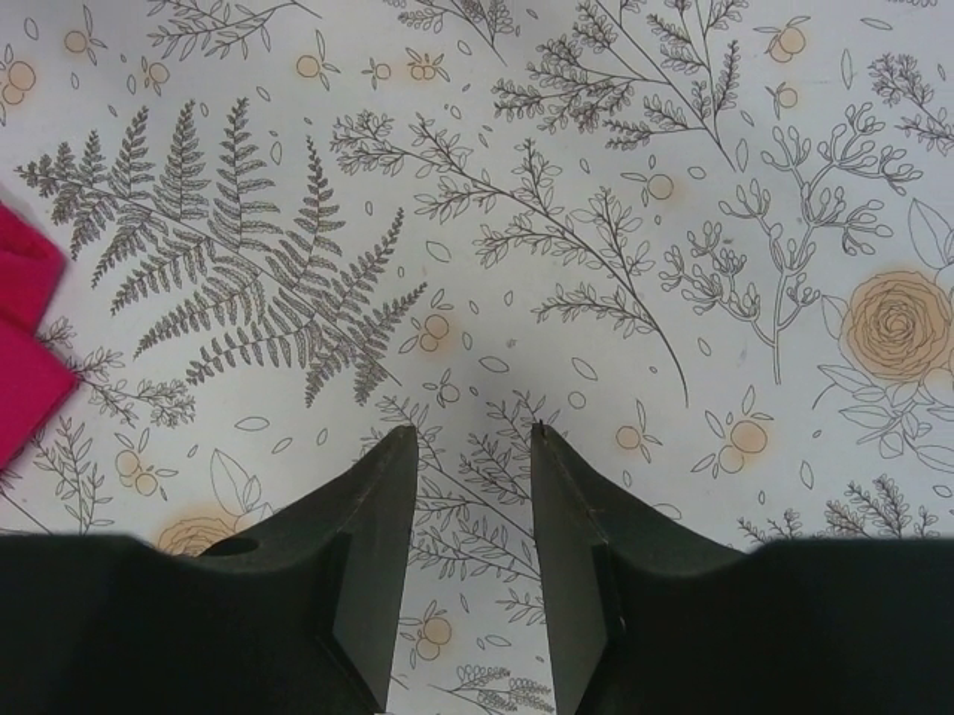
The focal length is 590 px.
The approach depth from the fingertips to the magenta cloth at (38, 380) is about 0.045 meters.
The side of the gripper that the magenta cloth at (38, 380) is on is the left.
